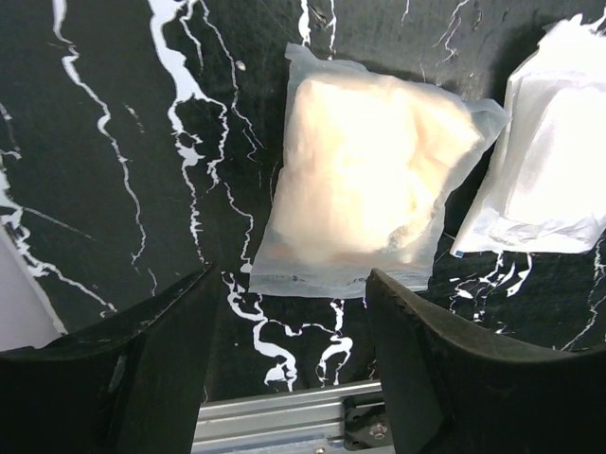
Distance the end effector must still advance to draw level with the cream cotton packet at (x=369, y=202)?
about 3.0 cm

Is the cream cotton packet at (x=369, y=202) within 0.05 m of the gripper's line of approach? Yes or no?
yes

